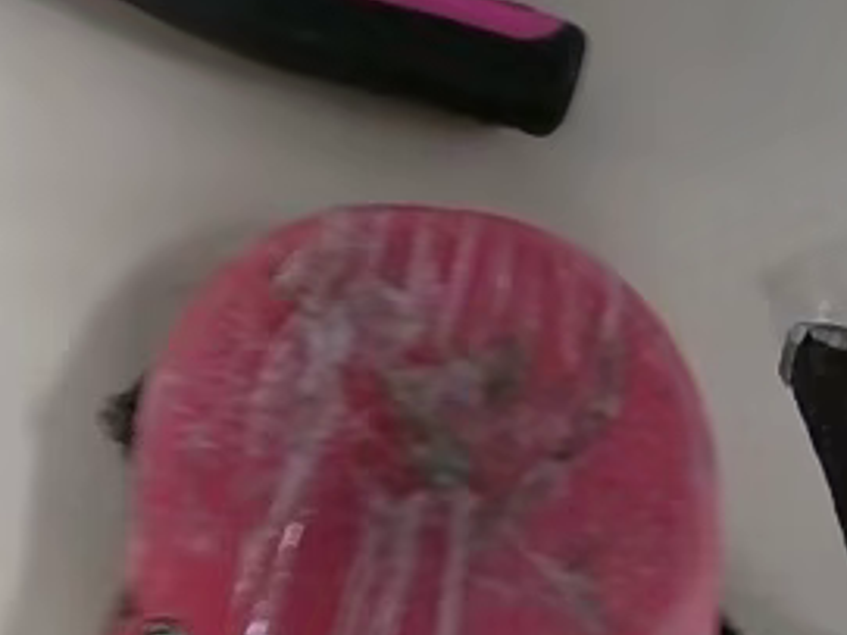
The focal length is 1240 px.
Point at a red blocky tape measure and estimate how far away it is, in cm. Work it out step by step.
Pixel: (426, 533)
Opposite edges: (137, 478), (716, 525)
Apparent span = √((716 - 137)² + (525 - 478)²) = 581 px
Real span ≈ 5.3 cm
Distance from the camera = focal length × real span / apparent span = 1240 × 5.3 / 581 = 11.3 cm
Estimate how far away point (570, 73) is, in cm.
13.6
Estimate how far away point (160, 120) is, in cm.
13.6
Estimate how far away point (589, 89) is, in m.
0.141
